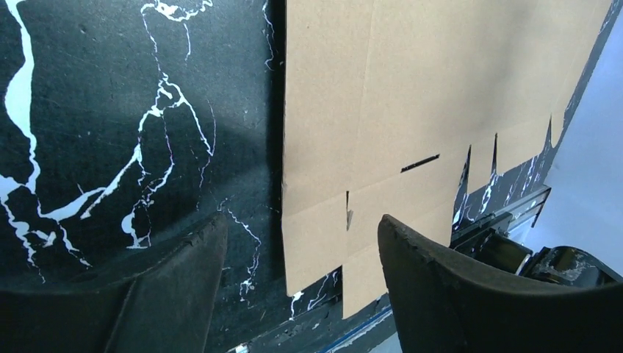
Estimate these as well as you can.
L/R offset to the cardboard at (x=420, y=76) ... 3.3 inches to the right
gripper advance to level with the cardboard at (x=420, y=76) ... 4.7 inches
